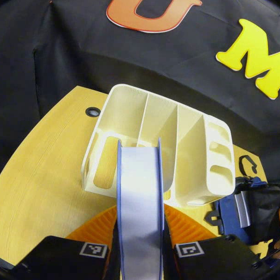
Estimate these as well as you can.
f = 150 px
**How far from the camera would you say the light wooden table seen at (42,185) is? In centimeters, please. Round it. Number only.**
27

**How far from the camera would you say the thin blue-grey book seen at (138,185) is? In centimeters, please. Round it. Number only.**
11

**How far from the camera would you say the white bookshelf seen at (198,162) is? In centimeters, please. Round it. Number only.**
32

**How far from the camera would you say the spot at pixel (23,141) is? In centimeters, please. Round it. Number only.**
32

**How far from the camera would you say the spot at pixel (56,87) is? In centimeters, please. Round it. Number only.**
57

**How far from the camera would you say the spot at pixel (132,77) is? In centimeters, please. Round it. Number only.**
49

